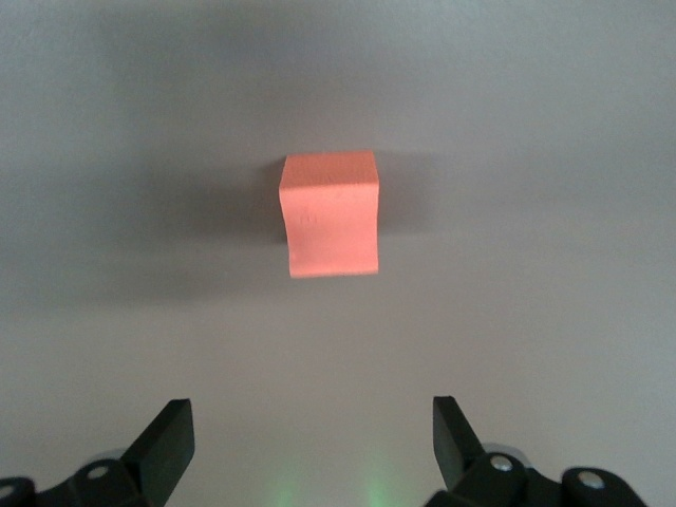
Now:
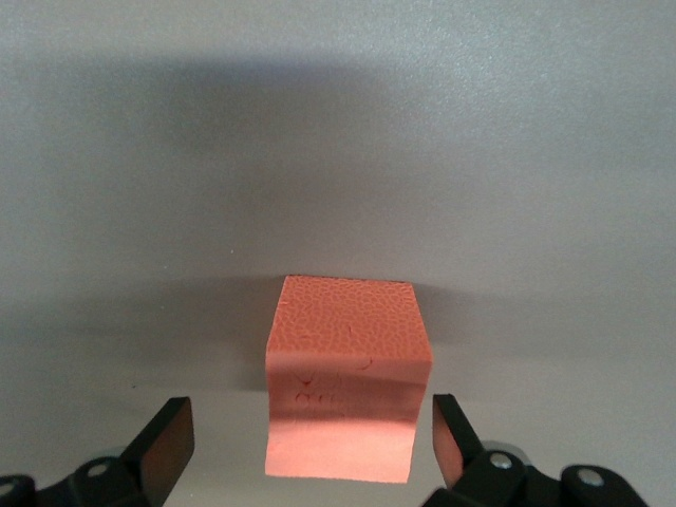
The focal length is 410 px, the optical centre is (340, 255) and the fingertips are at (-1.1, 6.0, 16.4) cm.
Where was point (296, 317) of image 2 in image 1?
[295, 174]
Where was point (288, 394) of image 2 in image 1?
[296, 218]
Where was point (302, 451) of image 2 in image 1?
[310, 256]
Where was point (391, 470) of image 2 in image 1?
[366, 262]
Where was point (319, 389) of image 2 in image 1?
[314, 212]
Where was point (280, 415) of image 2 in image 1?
[293, 233]
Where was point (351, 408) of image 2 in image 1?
[334, 223]
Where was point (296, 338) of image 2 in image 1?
[296, 182]
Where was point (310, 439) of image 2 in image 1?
[313, 248]
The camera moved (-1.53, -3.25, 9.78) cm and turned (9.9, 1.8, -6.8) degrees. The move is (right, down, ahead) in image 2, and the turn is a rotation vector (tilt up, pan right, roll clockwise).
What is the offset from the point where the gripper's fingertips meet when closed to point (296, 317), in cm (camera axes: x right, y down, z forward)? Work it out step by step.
Match in image 1: (295, 174)
Lens distortion: small
Without the rotation = (295, 174) rotated by (-9.9, -1.8, 6.8) degrees = (289, 240)
Shift in y = 240 - 317 = -77 px
Pixels from centre = 240 - 255 = -15 px
Depth = (focal length * move down - pixels from centre * move ahead) / shift = (410 * (-3.25) - (-15) * 9.78) / (-77) = (-1332.5 - (-146.7)) / (-77) = -1185.8 / (-77) = 15.4 cm
Right of the camera = (x - centre x) * depth / focal length = (296 - 340) * 15.4 / 410 = -1.7 cm
Down from the camera = (y - centre y) * depth / focal length = (317 - 255) * 15.4 / 410 = 2.3 cm
Offset = (right, down, depth) - fingertips = (-1.7, 2.3, 15.4) - (-1.1, 6.0, 16.4) = (-0.6, -3.7, -1.0) cm
If I closed now, would that point be between the fingertips? no
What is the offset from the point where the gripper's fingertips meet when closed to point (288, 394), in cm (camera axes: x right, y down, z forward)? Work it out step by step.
Match in image 1: (296, 218)
Lens distortion: small
Without the rotation = (296, 218) rotated by (-9.9, -1.8, 6.8) degrees = (284, 283)
Shift in y = 283 - 394 = -111 px
Pixels from centre = 283 - 255 = 28 px
Depth = (focal length * move down - pixels from centre * move ahead) / shift = (410 * (-3.25) - 28 * 9.78) / (-111) = (-1332.5 - 273.84) / (-111) = -1606.34 / (-111) = 14.5 cm
Right of the camera = (x - centre x) * depth / focal length = (288 - 340) * 14.5 / 410 = -1.8 cm
Down from the camera = (y - centre y) * depth / focal length = (394 - 255) * 14.5 / 410 = 4.9 cm
Offset = (right, down, depth) - fingertips = (-1.8, 4.9, 14.5) - (-1.1, 6.0, 16.4) = (-0.7, -1.1, -1.9) cm
If I closed now, would that point be between the fingertips? maybe
